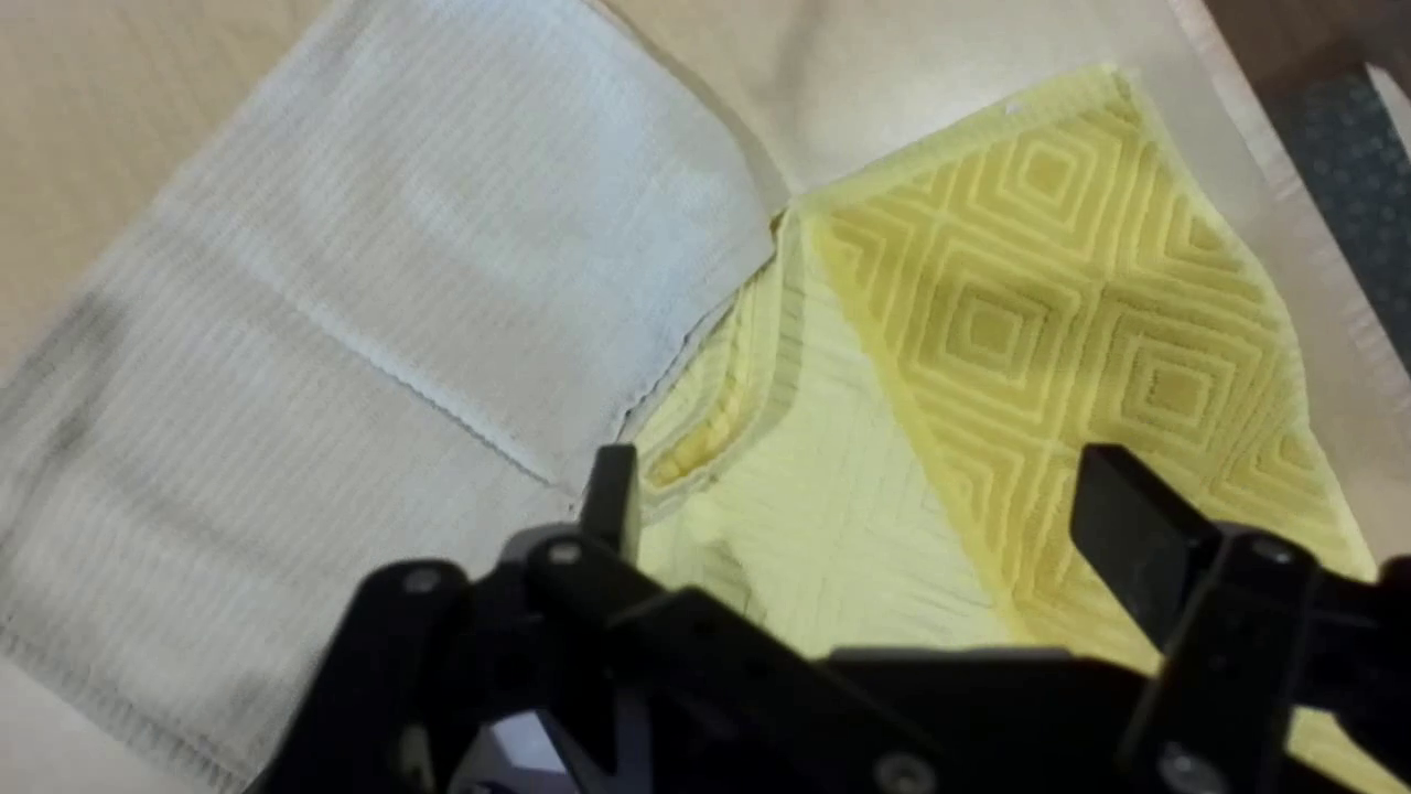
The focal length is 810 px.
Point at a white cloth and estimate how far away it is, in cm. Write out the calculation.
Pixel: (389, 315)
Endpoints: (59, 691), (639, 51)
Size in the image = √((639 − 59)² + (691 − 51)²) = 864 px
True size ≈ 35.0 cm
Distance = focal length × true size / size in the image = 810 × 35.0 / 864 = 32.8 cm
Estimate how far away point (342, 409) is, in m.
0.333
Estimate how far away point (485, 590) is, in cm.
11.4
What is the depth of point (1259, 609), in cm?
9.6
